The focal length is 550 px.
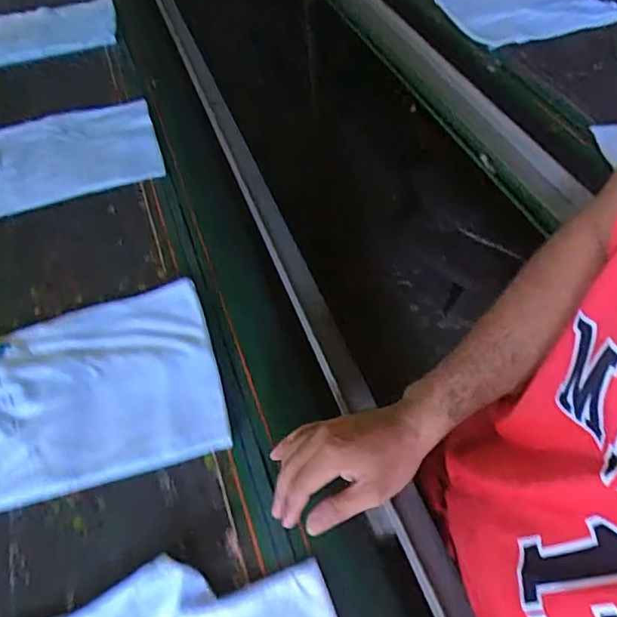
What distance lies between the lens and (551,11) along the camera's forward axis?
3.576 ft

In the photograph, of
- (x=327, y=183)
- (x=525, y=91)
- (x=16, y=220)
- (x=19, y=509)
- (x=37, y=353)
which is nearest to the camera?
(x=19, y=509)

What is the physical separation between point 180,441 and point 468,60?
870 mm

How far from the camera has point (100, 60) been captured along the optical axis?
1.126m

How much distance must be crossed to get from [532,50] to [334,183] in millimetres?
699

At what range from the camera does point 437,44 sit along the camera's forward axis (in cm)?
105.8

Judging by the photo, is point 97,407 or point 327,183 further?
point 327,183

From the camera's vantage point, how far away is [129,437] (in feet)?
1.930

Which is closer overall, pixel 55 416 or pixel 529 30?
pixel 55 416

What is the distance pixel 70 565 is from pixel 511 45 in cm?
110.4

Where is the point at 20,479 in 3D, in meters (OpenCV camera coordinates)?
(-0.296, 0.175, 0.558)

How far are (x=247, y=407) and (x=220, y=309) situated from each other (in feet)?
0.523

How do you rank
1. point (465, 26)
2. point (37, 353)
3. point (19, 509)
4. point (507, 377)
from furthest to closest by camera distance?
1. point (465, 26)
2. point (37, 353)
3. point (19, 509)
4. point (507, 377)

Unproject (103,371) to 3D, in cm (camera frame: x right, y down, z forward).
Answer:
(-24.1, 7.4, 64.3)

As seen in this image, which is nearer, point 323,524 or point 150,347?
point 323,524

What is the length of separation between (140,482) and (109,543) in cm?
6.3

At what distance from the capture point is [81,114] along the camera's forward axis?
3.073 feet

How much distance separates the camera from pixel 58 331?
0.677 meters

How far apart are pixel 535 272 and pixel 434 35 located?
77.6cm

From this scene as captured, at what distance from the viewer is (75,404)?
23.96 inches

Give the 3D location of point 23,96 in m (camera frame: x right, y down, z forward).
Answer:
(-0.581, -0.433, 1.113)

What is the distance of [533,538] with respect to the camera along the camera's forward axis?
35.7 cm

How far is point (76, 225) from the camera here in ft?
2.627
